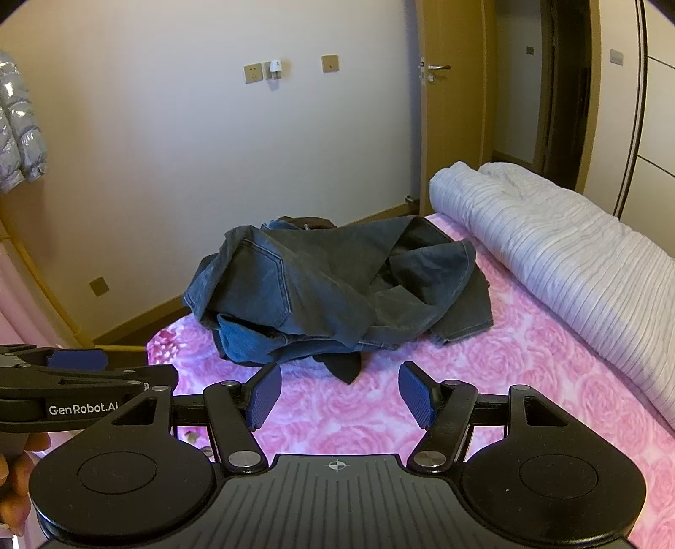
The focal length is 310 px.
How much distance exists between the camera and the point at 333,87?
4.446 feet

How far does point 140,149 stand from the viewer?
1.089m

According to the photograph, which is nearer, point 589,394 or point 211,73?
point 589,394

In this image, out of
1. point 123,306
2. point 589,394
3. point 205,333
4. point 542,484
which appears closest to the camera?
point 542,484

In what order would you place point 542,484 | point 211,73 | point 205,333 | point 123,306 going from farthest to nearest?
point 123,306
point 211,73
point 205,333
point 542,484

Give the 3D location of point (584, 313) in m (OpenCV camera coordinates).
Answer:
(0.545, 0.058, 0.505)

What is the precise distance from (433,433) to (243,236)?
1.394 ft

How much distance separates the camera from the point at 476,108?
168.8 centimetres

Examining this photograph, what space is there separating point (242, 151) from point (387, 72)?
3.002 feet

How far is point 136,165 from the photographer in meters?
1.117

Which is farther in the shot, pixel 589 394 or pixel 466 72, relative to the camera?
pixel 466 72

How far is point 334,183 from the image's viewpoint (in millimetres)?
1683

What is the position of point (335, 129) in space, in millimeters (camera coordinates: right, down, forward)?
(39, -820, 1499)

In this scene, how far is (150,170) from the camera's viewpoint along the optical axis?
116.7 cm

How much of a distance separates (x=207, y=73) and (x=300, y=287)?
1.186 meters

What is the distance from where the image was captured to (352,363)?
0.545m

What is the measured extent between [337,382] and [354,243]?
0.273 m

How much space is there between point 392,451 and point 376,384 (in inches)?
4.99

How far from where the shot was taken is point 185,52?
37.05 inches

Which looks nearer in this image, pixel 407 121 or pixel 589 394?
pixel 589 394

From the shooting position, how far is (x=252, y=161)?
1.395m

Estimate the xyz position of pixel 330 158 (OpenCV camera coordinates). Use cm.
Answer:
(1.5, -68.1, 158.9)

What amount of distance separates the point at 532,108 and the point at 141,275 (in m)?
3.596
